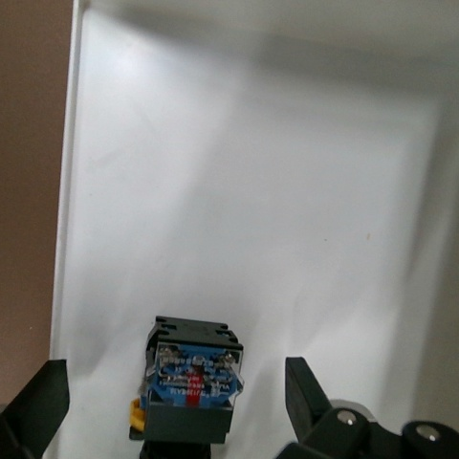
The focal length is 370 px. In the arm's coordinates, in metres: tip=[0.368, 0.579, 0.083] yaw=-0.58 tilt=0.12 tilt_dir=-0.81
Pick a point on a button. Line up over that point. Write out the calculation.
Button: pixel (191, 383)
Spot straight below the gripper: (176, 365)
Offset right in the image: about 0.003 m
Offset up in the image: about 0.006 m, ignoring height (the point only appears below the landing spot because of the viewpoint)
Image right, in the arm's axes = (cos(yaw), sin(yaw)) = (cos(-0.58), sin(-0.58)) = (0.836, -0.548)
Image up, in the arm's axes = (-sin(yaw), cos(yaw)) = (0.548, 0.836)
Move = offset right * image right + offset up * image up = 0.003 * (0.836, -0.548) + 0.006 * (0.548, 0.836) = (0.006, 0.003) m
New position = tip + move = (0.368, 0.579) + (0.006, 0.003) = (0.374, 0.582) m
Length of the move = sqrt(0.006^2 + 0.003^2) = 0.007 m
Already lined up (within 0.02 m)? 0.007 < 0.02, so yes
